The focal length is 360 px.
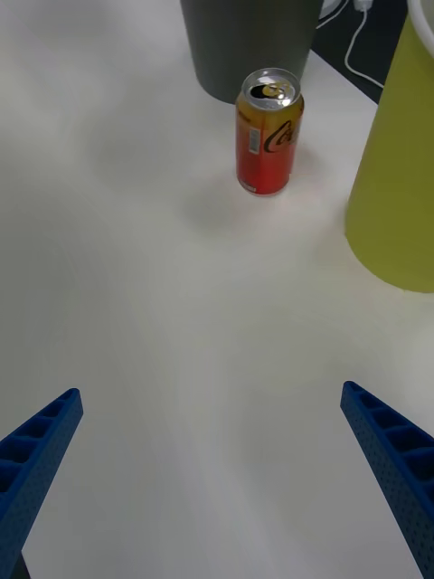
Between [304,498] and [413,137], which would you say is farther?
[304,498]

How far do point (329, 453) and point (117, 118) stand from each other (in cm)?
48.2

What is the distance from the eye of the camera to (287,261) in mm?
391

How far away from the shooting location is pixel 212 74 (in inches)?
18.28

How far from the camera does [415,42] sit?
19.9 cm

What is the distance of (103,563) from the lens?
0.29 metres

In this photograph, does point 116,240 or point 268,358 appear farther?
point 116,240

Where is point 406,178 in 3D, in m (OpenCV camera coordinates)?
(0.143, -0.084, 0.259)

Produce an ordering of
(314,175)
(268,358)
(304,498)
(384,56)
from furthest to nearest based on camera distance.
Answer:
(384,56)
(314,175)
(268,358)
(304,498)

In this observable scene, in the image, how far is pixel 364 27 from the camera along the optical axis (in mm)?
1513

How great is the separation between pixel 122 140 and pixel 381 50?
1508mm

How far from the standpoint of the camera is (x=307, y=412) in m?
0.33

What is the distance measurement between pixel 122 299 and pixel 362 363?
25.3cm

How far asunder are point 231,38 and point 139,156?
174 mm

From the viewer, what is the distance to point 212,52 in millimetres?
435

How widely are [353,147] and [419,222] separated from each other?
0.21 meters

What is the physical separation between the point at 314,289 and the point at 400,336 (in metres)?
0.10

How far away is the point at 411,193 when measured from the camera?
26.3 cm

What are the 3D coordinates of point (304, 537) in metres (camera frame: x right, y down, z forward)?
(0.076, 0.204, 0.292)

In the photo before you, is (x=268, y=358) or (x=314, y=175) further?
(x=314, y=175)

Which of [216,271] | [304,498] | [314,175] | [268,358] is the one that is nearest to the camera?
[304,498]

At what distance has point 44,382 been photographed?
13.94 inches

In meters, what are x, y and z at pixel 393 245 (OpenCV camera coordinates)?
(0.167, -0.043, 0.326)
